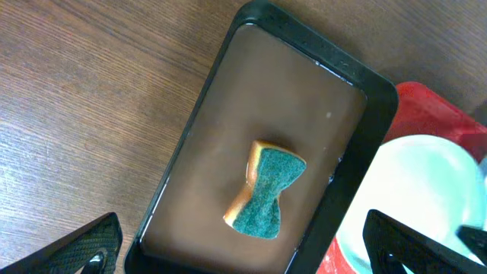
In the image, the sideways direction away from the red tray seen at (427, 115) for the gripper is left.
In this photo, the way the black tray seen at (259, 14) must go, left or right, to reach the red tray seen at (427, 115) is right.
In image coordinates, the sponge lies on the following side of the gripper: right.
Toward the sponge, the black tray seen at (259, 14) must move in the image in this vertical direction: down.
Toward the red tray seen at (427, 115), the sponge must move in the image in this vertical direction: up.
